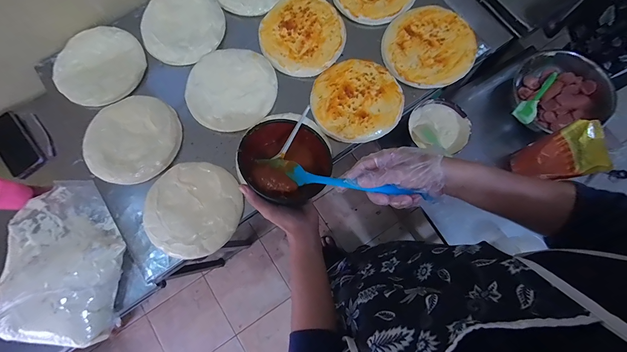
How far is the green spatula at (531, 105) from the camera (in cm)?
80.9
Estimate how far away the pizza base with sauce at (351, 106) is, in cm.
62.4
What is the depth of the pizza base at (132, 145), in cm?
61.3
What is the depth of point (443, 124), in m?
0.755
